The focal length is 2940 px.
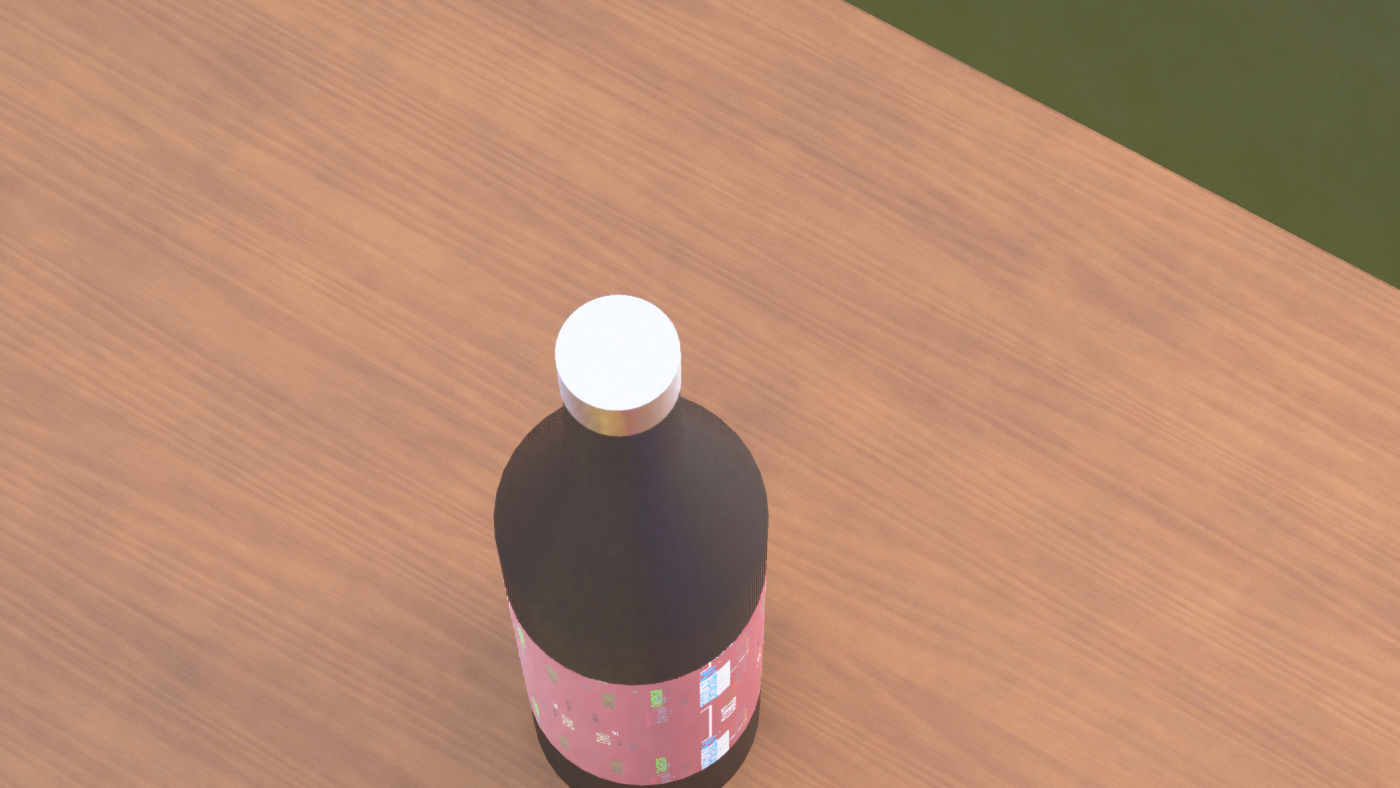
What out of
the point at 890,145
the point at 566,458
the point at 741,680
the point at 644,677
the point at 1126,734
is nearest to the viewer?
the point at 566,458

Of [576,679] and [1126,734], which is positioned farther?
[1126,734]

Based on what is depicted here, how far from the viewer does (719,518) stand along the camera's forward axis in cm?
78.2

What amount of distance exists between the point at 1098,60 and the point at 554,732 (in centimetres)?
69.5

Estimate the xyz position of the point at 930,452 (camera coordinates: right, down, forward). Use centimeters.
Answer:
(8.0, 2.0, 101.6)

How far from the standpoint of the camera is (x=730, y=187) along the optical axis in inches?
41.54

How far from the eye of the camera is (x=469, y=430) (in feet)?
3.35

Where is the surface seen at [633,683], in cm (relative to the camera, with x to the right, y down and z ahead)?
(-1.9, 8.2, 82.7)

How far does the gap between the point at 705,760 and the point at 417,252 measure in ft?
0.75

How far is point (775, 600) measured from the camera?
99.6 centimetres

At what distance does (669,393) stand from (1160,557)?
34.3cm

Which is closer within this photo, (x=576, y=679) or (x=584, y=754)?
(x=576, y=679)

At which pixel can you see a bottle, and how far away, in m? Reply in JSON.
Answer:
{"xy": [635, 564], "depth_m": 0.773}

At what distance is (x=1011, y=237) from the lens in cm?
104.7

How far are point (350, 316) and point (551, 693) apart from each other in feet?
0.71

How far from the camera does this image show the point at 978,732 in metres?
0.98

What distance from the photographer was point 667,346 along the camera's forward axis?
0.70 meters

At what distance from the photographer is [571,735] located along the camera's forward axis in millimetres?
901
